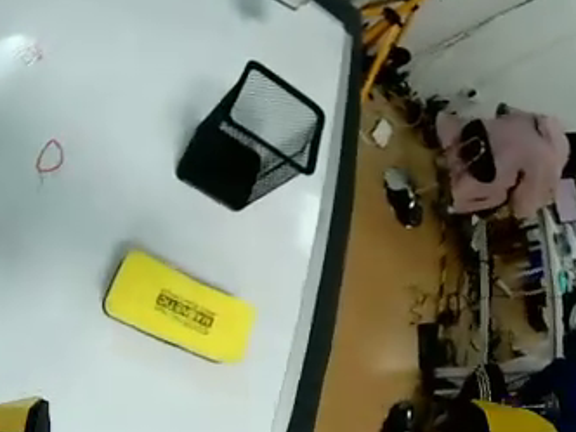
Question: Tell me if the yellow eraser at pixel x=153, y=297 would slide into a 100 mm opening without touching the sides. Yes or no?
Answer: Yes.

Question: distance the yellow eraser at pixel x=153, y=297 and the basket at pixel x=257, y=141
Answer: Roughly 129 mm.

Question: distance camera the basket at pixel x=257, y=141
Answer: Roughly 240 mm.

